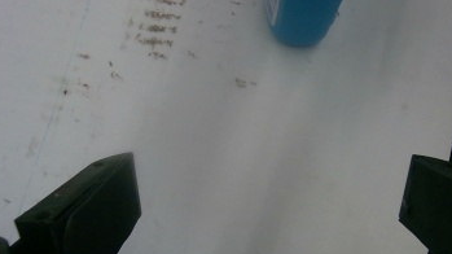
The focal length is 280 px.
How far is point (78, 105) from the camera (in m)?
0.215
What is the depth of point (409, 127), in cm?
20.3
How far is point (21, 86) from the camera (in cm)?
21.8
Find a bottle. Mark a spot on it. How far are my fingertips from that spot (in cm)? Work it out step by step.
Where the fingertips would meet: at (266, 170), depth ≈ 11.2 cm
Bottle: at (301, 17), depth ≈ 17.1 cm
Ahead = object depth − fingertip depth = 17.1 − 11.2 = 5.9 cm
Right of the fingertips ≈ 2.7 cm
Down from the fingertips ≈ -9.0 cm
Distance = √(ahead² + right² + down²) = √(5.9² + 2.7² + (-9.0)²) = 11.1 cm
